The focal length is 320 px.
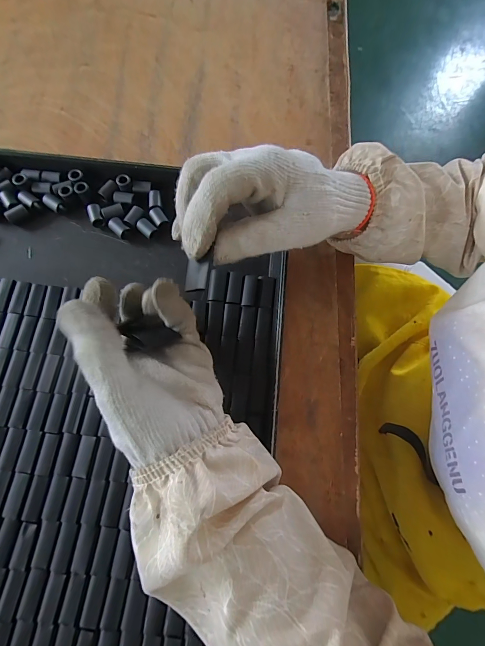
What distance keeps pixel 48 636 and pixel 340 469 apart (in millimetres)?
245

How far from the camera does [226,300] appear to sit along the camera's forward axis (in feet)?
0.97

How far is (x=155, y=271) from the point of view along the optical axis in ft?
1.04

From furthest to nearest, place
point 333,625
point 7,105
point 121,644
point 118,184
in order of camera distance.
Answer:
point 7,105, point 118,184, point 121,644, point 333,625

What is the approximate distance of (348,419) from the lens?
0.30 meters

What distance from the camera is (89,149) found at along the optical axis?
36.2 cm

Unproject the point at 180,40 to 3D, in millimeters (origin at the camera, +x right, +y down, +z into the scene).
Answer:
(-82, -371, 416)

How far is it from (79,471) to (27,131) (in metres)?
0.38

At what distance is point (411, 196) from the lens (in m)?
0.25

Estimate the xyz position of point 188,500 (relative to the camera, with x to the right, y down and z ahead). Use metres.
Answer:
(-0.028, 0.094, 0.167)

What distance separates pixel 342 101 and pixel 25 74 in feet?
1.32

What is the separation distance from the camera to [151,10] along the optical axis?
0.43 meters

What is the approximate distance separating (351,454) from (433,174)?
26.3 cm

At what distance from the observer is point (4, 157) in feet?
1.09

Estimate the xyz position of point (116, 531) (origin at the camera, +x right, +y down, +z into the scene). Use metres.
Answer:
(-0.096, 0.159, 0.241)

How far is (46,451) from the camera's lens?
0.839 feet

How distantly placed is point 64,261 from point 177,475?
24.9 centimetres

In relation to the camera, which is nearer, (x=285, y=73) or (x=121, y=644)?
(x=121, y=644)

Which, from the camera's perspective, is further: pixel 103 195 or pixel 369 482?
pixel 369 482

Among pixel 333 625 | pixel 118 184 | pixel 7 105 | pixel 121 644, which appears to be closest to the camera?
pixel 333 625

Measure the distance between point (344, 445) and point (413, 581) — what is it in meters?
0.23

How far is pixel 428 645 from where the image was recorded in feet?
0.70

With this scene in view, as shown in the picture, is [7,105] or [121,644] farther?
[7,105]
